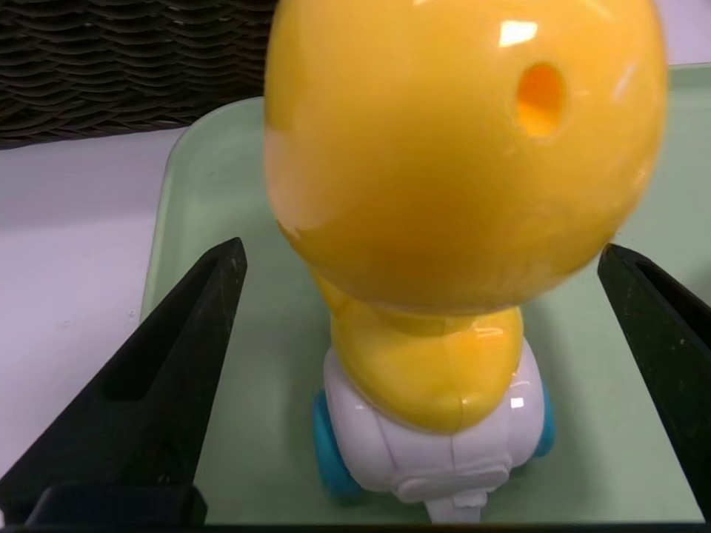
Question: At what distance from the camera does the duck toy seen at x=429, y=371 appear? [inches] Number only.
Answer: 3.5

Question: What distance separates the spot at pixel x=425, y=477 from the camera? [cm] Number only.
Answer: 9.8

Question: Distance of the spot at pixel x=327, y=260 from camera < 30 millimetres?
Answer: Nope.

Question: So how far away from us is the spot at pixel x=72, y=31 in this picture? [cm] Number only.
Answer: 16.1

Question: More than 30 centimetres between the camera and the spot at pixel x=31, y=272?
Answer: Nope.

